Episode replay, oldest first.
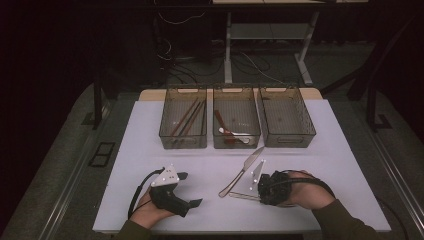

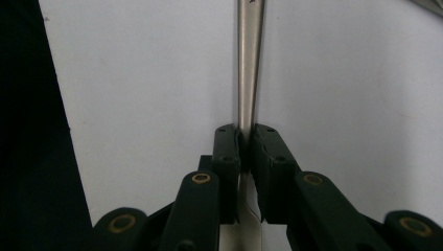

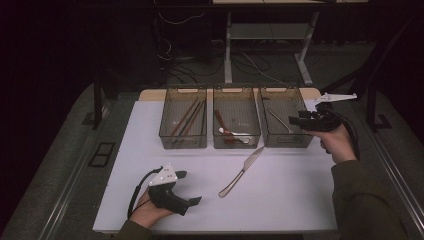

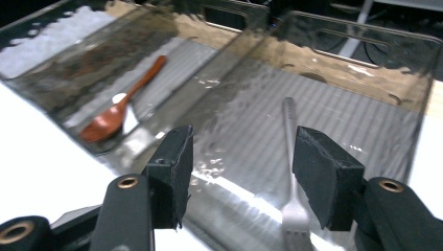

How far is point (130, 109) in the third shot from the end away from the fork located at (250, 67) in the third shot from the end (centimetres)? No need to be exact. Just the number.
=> 6
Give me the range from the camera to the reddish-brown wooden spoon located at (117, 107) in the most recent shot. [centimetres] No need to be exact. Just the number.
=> 29
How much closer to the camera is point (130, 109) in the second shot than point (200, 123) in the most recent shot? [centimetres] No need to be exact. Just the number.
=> 10
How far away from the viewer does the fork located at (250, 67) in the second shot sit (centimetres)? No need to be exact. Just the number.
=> 9
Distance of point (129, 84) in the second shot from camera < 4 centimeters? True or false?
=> false
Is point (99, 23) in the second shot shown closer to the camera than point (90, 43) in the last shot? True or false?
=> true
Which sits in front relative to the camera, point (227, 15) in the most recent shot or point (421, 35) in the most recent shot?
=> point (421, 35) in the most recent shot
